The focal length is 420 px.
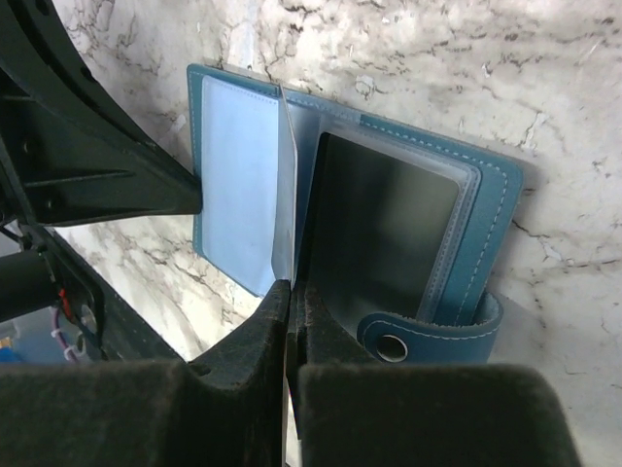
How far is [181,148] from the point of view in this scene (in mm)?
235

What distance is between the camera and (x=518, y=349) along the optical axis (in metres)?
0.13

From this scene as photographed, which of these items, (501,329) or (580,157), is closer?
(580,157)

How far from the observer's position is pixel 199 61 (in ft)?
0.67

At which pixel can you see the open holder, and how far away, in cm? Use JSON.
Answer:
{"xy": [235, 185], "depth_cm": 19.6}

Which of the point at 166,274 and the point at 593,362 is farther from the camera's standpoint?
the point at 166,274

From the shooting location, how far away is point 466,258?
0.13m

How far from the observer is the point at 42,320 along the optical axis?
0.56 m

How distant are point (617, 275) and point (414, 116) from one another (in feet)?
0.24

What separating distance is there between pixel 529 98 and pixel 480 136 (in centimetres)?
1.6

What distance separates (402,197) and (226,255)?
11.2 centimetres

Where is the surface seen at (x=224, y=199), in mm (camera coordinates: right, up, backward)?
(-42, 16, -206)

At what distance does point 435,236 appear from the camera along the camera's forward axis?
0.13 m

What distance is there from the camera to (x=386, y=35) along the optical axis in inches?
5.42

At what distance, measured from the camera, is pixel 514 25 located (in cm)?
11.2

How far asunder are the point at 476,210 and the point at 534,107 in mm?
32

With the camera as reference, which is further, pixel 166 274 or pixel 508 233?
pixel 166 274

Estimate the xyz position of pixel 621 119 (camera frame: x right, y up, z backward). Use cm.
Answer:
(7.6, 2.8, -10.2)
